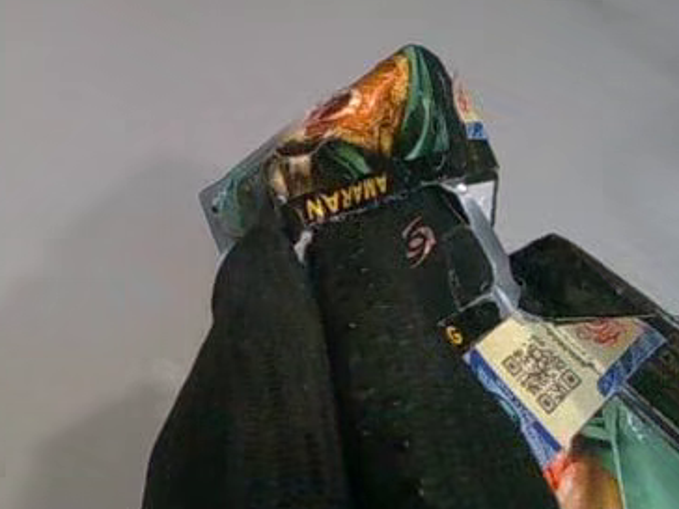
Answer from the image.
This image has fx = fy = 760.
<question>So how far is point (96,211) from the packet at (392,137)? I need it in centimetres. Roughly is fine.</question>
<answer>~11 centimetres</answer>
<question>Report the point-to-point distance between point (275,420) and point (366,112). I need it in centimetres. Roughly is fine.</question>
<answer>~6 centimetres</answer>
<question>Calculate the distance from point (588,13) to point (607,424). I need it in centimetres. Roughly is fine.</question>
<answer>~36 centimetres</answer>
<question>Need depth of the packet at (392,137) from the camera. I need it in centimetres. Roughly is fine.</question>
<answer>~11 centimetres</answer>
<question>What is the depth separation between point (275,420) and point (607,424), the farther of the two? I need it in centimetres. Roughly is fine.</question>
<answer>~5 centimetres</answer>
